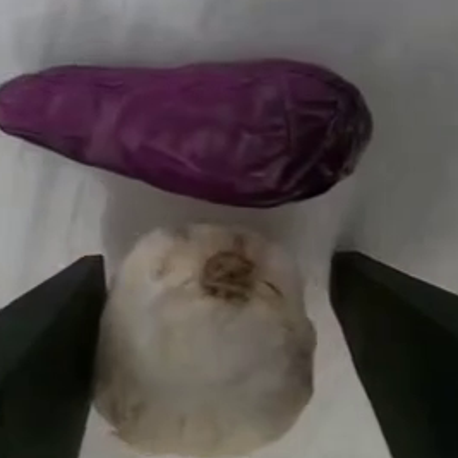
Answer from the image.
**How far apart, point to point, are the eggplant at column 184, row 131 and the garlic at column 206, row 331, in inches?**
1.1 inches

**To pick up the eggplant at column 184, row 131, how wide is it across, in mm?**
19 millimeters

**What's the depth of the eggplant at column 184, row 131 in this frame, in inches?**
3.1 inches

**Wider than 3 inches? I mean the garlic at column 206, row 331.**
No

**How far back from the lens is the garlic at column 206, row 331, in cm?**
8.1 centimeters

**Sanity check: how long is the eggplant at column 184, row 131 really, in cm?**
5.3 centimeters

